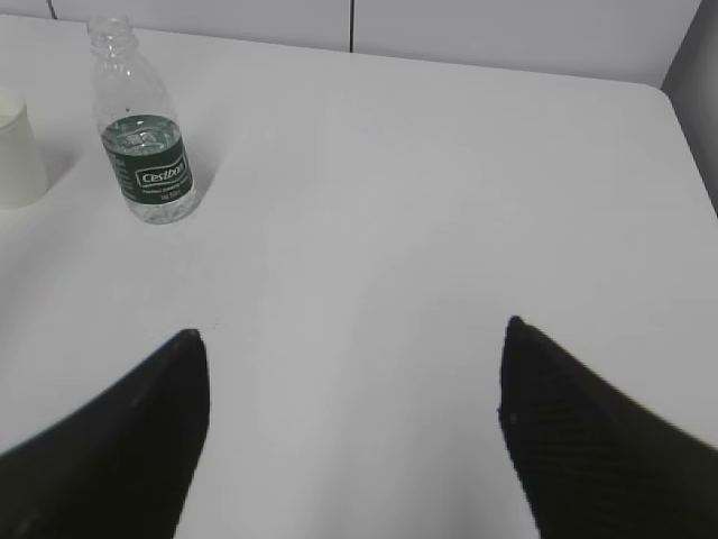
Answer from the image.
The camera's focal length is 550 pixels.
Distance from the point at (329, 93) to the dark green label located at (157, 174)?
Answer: 10.5 in
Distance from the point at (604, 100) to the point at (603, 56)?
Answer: 2.4 in
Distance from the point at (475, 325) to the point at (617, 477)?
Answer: 14.5 in
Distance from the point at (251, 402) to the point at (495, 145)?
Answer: 14.8 in
